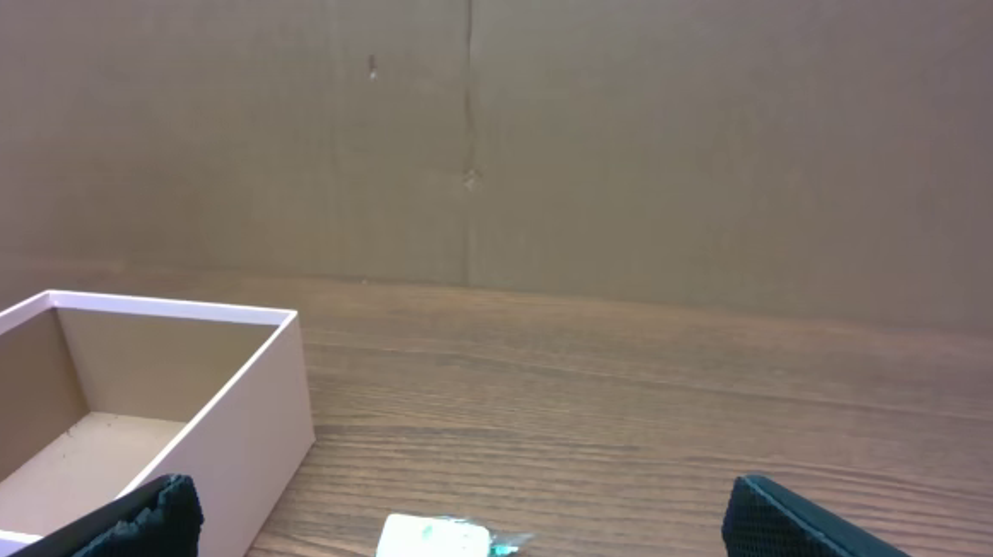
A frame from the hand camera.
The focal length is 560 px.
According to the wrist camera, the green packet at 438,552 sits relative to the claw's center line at 16.0 centimetres down.
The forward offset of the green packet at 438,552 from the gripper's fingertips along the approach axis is 13.2 centimetres.
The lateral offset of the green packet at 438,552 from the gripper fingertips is 0.9 centimetres left.
